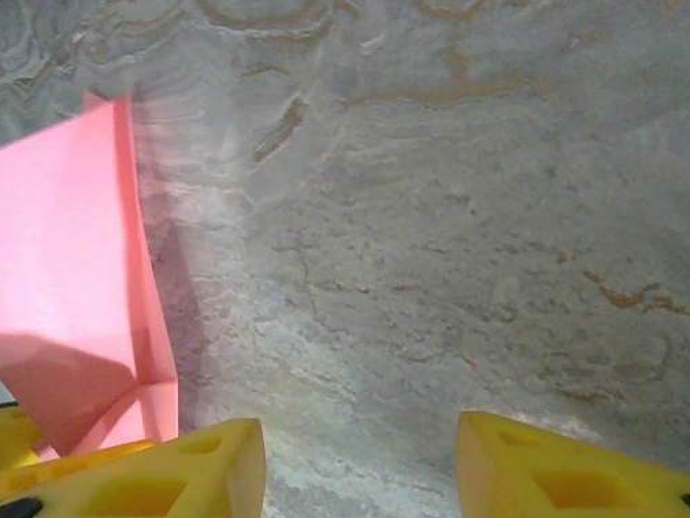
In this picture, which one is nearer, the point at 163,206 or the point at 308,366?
the point at 308,366

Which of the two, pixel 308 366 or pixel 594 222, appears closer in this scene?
pixel 594 222

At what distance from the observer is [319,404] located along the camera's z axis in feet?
0.486

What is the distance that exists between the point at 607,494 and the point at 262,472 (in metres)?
0.056

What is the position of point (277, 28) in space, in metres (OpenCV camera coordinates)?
(-0.017, -0.057, 0.131)

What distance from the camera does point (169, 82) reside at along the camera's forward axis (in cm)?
16.6

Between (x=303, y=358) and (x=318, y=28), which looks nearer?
(x=318, y=28)

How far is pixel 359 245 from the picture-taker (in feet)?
0.418

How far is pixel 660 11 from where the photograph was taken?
7.8 cm

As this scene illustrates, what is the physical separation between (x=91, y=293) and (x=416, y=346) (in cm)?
11.7

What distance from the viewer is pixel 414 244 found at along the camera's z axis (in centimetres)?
11.7

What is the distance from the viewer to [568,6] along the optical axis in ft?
0.284

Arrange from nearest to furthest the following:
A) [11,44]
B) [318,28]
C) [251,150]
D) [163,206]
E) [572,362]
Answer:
[572,362], [318,28], [251,150], [163,206], [11,44]

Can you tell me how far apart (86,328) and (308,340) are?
8.5cm

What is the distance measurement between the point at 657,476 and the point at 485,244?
50 millimetres

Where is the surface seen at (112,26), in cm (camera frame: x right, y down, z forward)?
(-8.0, -8.0, 18.1)

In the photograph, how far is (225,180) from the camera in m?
0.156

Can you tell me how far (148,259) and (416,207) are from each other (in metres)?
0.110

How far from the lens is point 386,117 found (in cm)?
11.5

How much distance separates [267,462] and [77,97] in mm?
155

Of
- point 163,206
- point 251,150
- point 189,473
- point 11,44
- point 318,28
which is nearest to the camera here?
point 189,473

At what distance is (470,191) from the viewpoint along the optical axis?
0.346 feet

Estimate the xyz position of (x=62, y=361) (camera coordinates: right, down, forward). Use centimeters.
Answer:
(-9.5, 3.4, 18.3)
